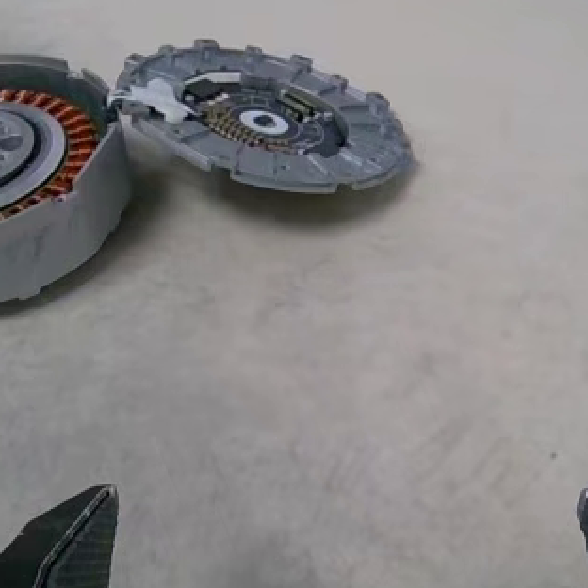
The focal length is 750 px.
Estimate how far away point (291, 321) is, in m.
0.187
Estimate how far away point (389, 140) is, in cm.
22.3
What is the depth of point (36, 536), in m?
0.086
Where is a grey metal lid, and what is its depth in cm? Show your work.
Location: (287, 127)
Edges: (115, 89), (409, 145)
Size in pixels = √((409 − 115)² + (145 − 89)²) = 299 px
True size ≈ 8.8 cm
Depth = focal length × true size / size in pixels = 750 × 8.8 / 299 = 22.1 cm
